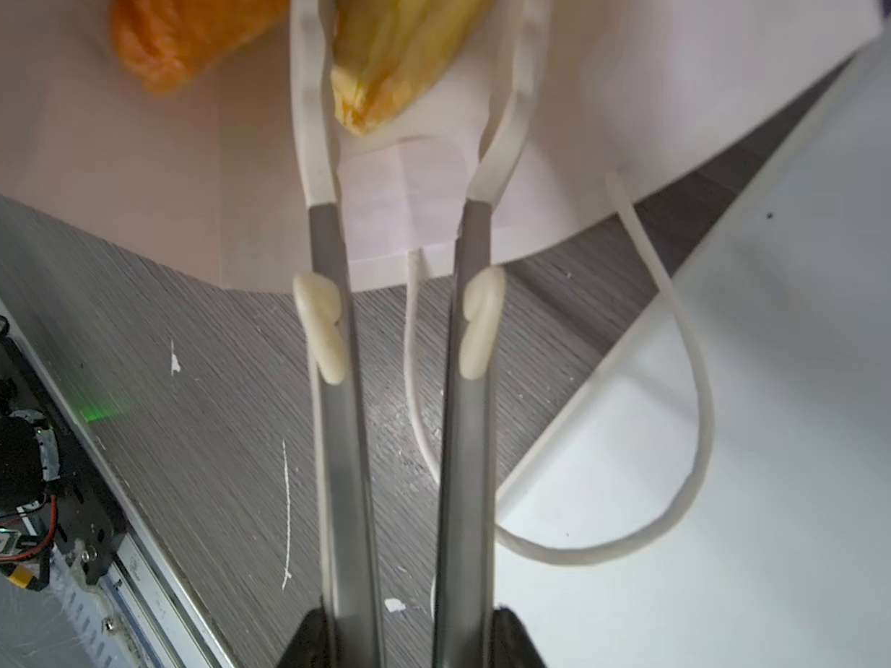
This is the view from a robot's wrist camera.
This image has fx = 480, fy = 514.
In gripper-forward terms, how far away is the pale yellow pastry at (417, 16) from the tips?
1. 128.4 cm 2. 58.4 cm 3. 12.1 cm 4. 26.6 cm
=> 3. 12.1 cm
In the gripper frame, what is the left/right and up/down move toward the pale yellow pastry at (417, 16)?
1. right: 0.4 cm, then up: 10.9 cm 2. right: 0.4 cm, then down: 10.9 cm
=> 1. right: 0.4 cm, then up: 10.9 cm
